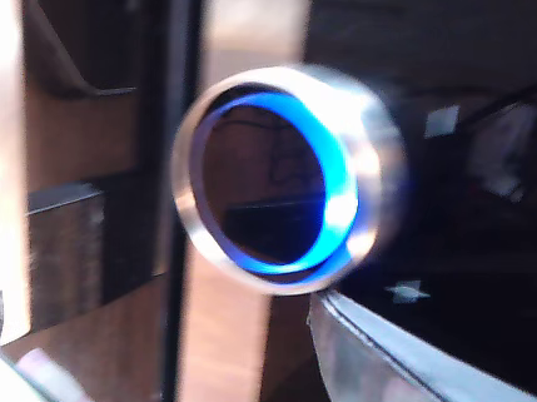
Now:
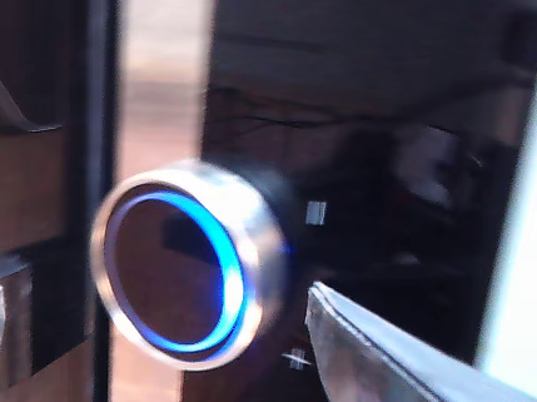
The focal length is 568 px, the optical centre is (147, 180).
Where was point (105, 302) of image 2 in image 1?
[186, 221]
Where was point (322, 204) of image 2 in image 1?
[453, 109]
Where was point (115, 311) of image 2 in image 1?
[198, 229]
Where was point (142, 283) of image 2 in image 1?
[230, 199]
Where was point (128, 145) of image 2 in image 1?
[217, 53]
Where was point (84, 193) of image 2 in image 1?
[164, 110]
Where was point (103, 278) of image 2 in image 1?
[186, 194]
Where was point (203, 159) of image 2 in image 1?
[305, 62]
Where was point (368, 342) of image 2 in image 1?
on the gripper
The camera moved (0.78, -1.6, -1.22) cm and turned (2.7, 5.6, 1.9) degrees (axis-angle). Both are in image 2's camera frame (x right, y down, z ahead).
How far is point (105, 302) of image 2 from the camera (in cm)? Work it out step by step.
Same point in image 1: (186, 221)
Lens distortion: small
Corrected for the turn = (186, 221) rotated by (-2.7, -5.6, -1.9) degrees = (132, 248)
Disparity in y = 248 - 302 = -54 px
Pixels from centre = 248 - 180 = 68 px
Depth = (focal length * move down - pixels from centre * move ahead) / disparity = (568 * (-1.6) - 68 * (-1.22)) / (-54) = (-908.8 - (-82.96)) / (-54) = -825.84 / (-54) = 15.3 cm
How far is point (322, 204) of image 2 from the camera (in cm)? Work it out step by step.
Same point in image 1: (453, 109)
Lens distortion: small
Corrected for the turn = (453, 109) rotated by (-2.7, -5.6, -1.9) degrees = (382, 130)
Disparity in y = 130 - 204 = -74 px
Pixels from centre = 130 - 180 = -50 px
Depth = (focal length * move down - pixels from centre * move ahead) / disparity = (568 * (-1.6) - (-50) * (-1.22)) / (-74) = (-908.8 - 61) / (-74) = -969.8 / (-74) = 13.1 cm
